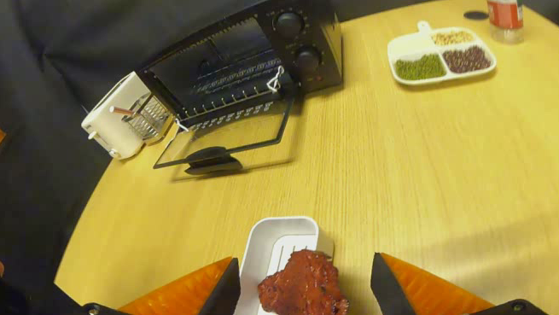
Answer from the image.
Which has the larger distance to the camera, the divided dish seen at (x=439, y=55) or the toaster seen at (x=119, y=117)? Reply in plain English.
Looks like the toaster.
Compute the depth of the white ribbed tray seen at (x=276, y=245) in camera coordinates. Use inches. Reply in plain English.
10.2 inches or so.
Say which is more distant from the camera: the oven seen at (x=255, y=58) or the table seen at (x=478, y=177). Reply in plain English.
The oven sits farther back.
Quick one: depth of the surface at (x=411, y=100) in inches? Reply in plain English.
It's roughly 11.9 inches from the lens.
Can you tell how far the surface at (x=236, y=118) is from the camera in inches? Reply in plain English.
The camera is 17.5 inches from the surface at (x=236, y=118).
